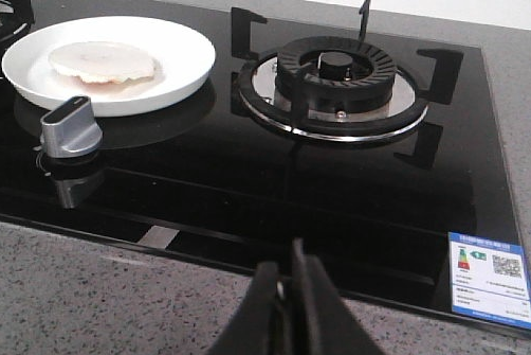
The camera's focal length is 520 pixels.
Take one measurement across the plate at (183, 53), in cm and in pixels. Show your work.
True span ≈ 17.8 cm
Opposite edges: (2, 66), (212, 66)
Span in the image = 212 - 2 = 210 px
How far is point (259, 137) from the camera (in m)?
0.423
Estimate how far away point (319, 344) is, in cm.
7.5
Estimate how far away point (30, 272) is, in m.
0.298
